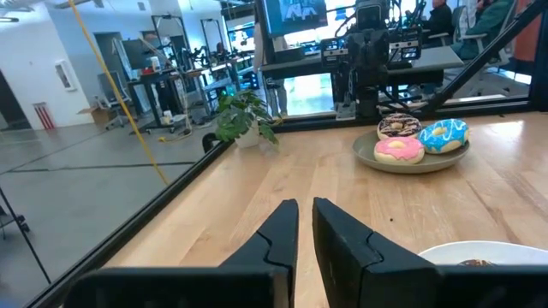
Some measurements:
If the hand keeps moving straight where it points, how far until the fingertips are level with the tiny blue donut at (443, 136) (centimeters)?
35 cm
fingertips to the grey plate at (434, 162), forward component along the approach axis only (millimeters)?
291 mm
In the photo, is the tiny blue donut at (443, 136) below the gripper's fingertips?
no
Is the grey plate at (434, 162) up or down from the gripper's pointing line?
down
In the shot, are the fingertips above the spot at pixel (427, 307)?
yes
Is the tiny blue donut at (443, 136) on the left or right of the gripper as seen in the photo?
right
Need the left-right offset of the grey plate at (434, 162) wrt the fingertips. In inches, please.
right by 9 in
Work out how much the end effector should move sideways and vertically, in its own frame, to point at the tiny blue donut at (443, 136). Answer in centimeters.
right by 27 cm, down by 7 cm
